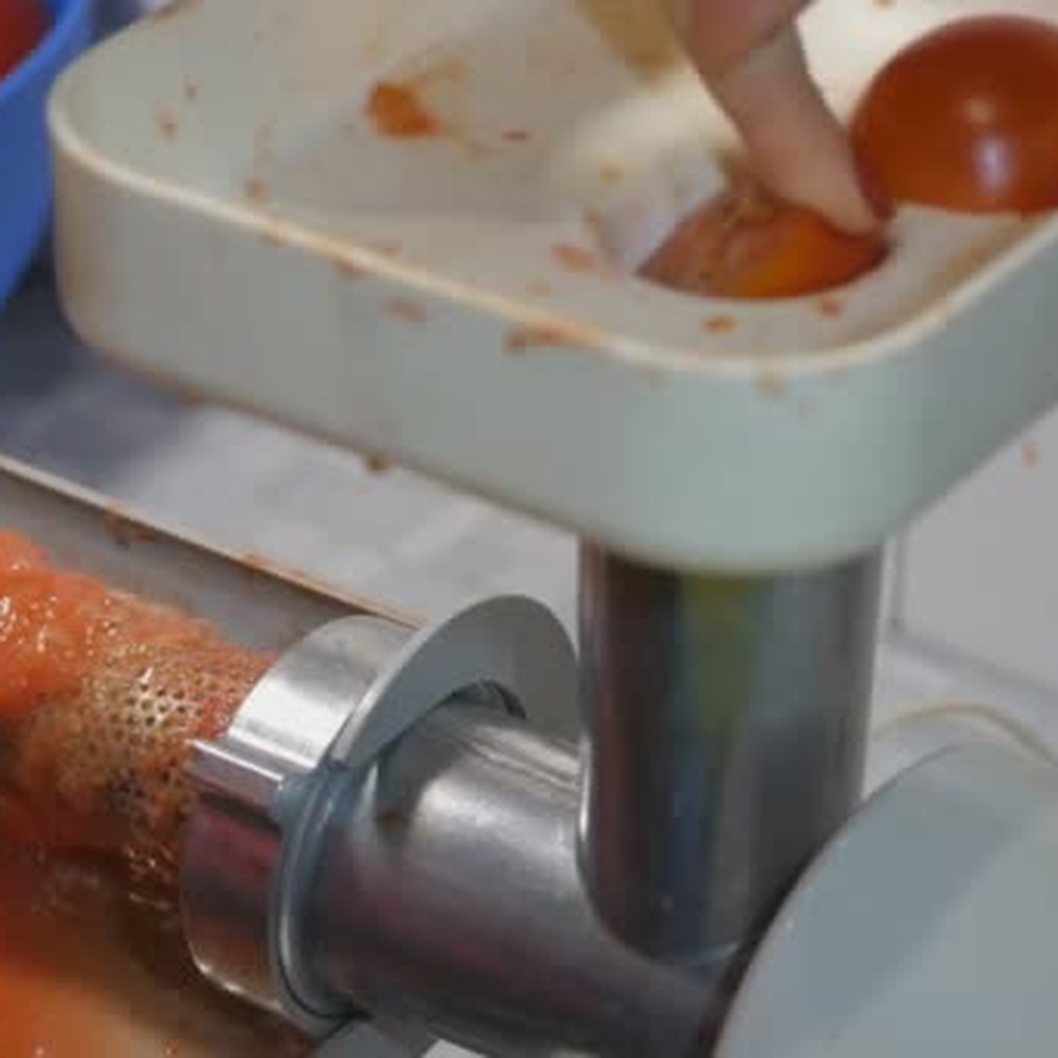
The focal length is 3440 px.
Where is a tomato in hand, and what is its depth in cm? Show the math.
Position in the image: (759, 249)
Edges: (657, 252), (886, 252)
Span in pixels = 886 - 657 = 229 px
True span ≈ 4.4 cm
Depth = focal length * true span / span in pixels = 3440 * 4.4 / 229 = 66.1 cm
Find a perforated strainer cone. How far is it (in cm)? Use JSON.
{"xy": [17, 675], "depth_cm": 80.9}
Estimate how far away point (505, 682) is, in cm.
77.8
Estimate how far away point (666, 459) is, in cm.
57.4
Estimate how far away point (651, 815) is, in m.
0.682
